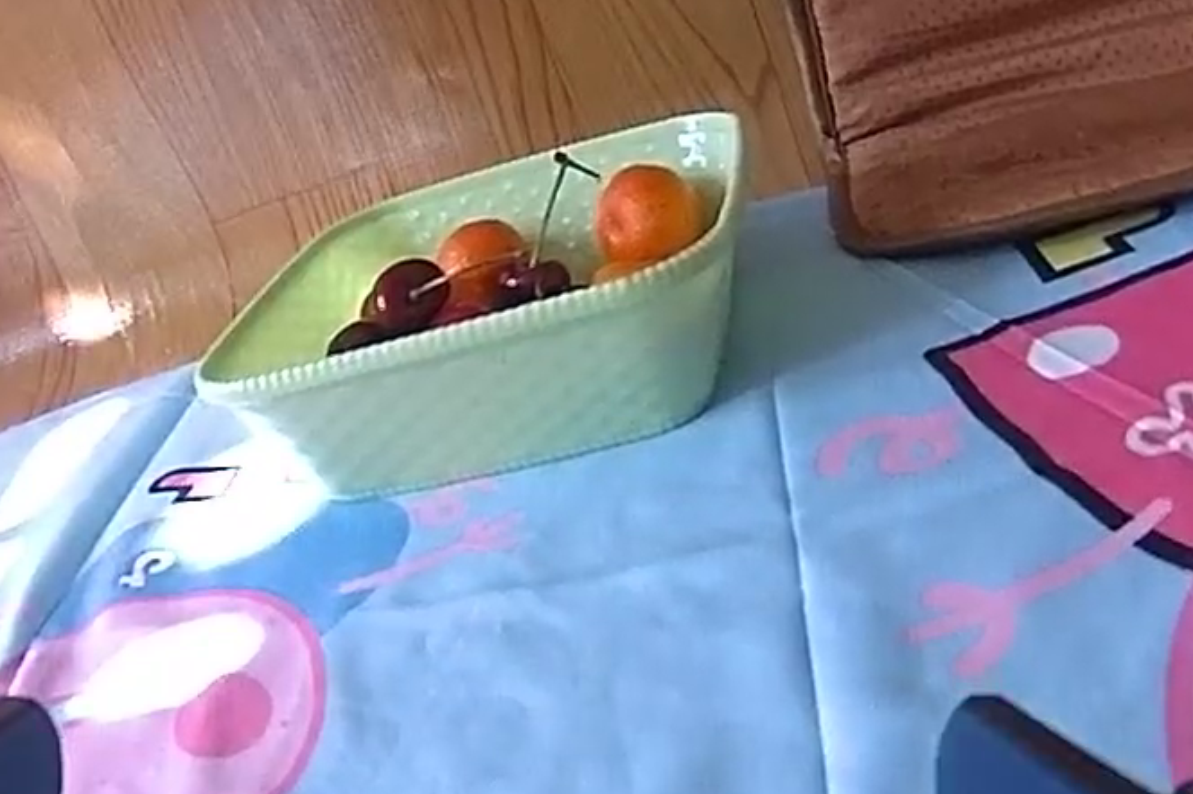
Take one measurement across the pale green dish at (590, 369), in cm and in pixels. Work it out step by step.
Actual size ≈ 15.8 cm
Edges: (211, 398), (731, 256)
Apparent size = √((731 − 211)² + (398 − 256)²) = 539 px
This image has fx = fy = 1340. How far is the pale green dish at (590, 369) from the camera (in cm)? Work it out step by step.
Distance = focal length × actual size / apparent size = 1340 × 15.8 / 539 = 39.3 cm
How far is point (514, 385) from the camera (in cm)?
37.9
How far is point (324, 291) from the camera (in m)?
0.508
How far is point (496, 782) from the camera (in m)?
0.280
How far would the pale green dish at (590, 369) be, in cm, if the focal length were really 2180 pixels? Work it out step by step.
Distance = focal length × actual size / apparent size = 2180 × 15.8 / 539 = 63.9 cm
